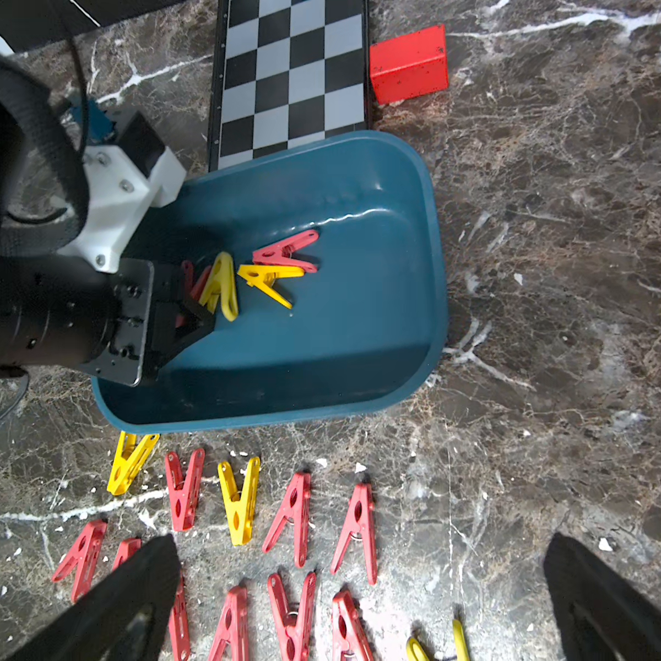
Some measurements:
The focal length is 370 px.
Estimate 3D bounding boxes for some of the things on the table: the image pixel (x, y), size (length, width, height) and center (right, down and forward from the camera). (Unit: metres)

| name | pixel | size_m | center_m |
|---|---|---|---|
| red box | [414, 65] | [0.057, 0.029, 0.029] | [0.064, -0.194, 0.298] |

